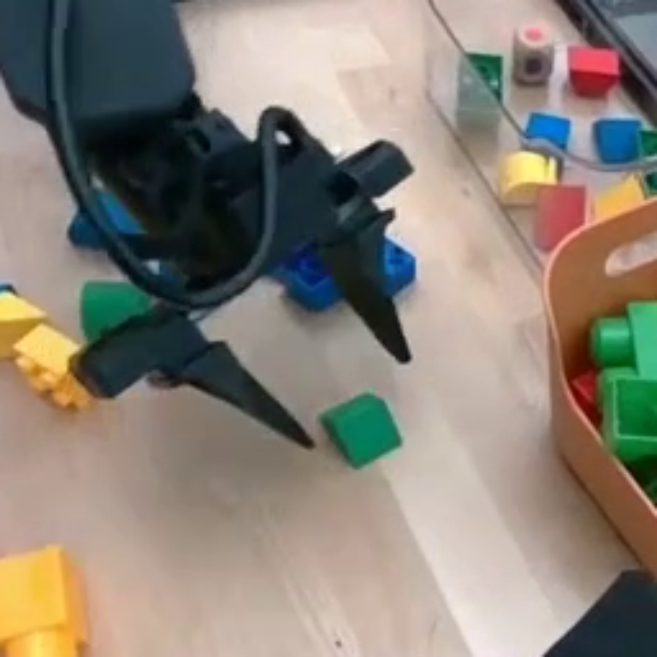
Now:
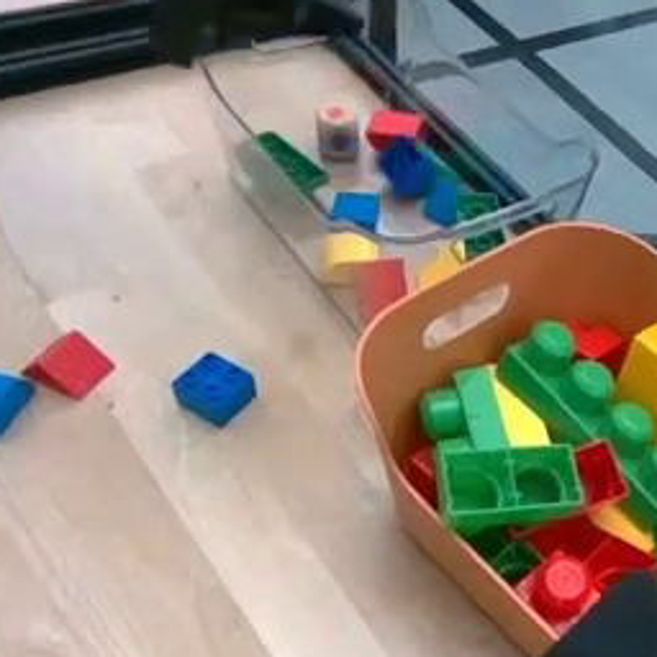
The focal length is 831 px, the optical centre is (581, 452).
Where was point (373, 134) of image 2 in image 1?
[572, 62]
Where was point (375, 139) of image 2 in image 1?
[574, 67]
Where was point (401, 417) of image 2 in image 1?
[573, 339]
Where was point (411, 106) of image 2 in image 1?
[608, 39]
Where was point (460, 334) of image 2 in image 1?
[639, 266]
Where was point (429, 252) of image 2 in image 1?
[613, 183]
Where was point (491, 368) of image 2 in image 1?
out of view
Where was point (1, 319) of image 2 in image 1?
hidden
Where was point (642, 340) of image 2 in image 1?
out of view
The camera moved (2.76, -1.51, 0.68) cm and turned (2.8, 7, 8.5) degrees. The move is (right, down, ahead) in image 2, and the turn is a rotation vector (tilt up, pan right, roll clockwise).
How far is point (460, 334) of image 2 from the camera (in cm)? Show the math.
Match in image 1: (639, 266)
Lens distortion: small
Without the rotation = (639, 266) rotated by (-2.8, -7, -8.5) degrees = (513, 309)
Shift in x = 513 − 460 = 53 px
Pixels from centre = 513 − 581 = -68 px
Depth = (focal length × move right − pixels from centre × move ahead) / shift = (831 × 2.76 − (-68) × 0.68) / 53 = (2293.56 − (-46.24)) / 53 = 2339.8 / 53 = 44.1 cm
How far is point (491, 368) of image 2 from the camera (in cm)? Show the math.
Match in image 1: out of view, so can't triangulate
Depth by eye ≈ 47.1 cm
